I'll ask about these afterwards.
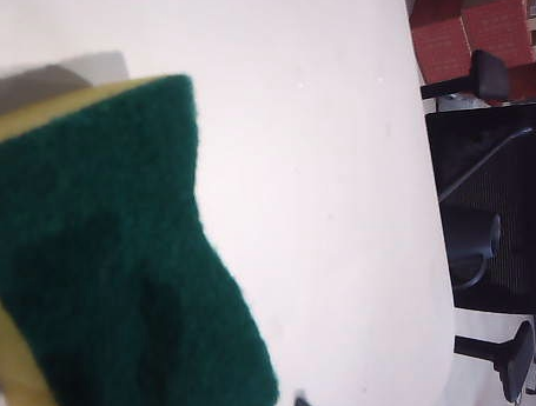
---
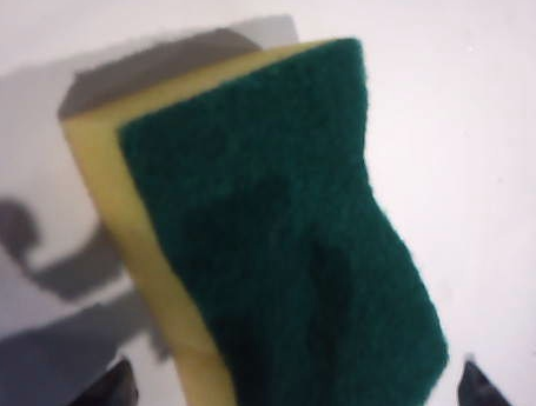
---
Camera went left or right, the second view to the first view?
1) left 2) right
2) right
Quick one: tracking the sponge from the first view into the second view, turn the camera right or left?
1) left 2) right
2) right
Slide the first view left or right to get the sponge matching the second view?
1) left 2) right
2) right
